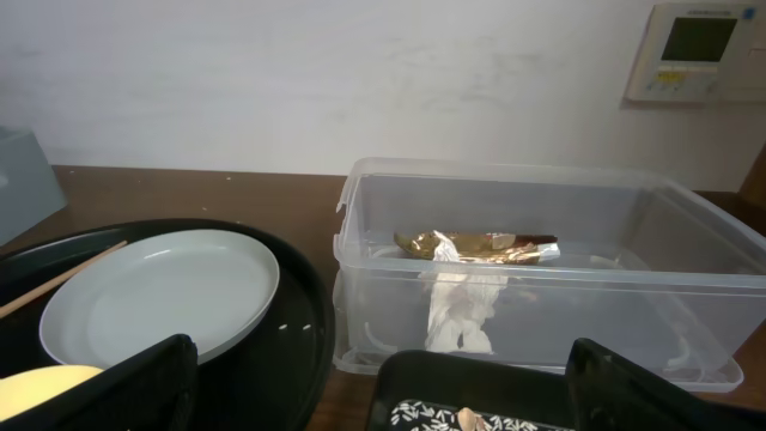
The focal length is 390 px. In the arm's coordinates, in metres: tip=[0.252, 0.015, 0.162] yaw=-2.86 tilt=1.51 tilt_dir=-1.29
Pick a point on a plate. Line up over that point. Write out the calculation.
Plate: at (169, 301)
Going straight down, the gripper lands: below the picture
Gap right in the picture ≈ -0.189 m
Gap up in the picture ≈ 0.204 m
Picture right, in the arm's axes = (cos(yaw), sin(yaw)) = (cos(-2.86), sin(-2.86)) = (-0.961, -0.278)
Picture up, in the arm's axes = (-sin(yaw), cos(yaw)) = (0.278, -0.961)
Move = gap right × picture right + gap up × picture up = -0.189 × (-0.961, -0.278) + 0.204 × (0.278, -0.961) = (0.238, -0.144) m
New position = tip + move = (0.252, 0.015) + (0.238, -0.144) = (0.490, -0.129) m
Distance to move = √(0.238² + (-0.144)²) = 0.278 m
Lined up before moving (within 0.02 m)? 0.278 ≥ 0.02, so no
